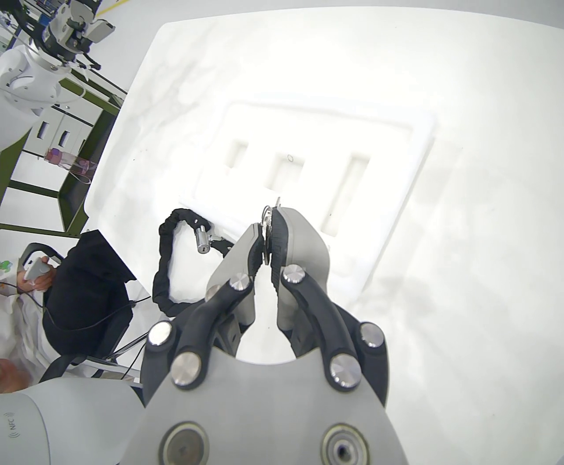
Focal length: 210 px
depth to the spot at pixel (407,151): 20.8 cm
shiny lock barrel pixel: (202,241)
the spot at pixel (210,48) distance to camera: 43.9 cm
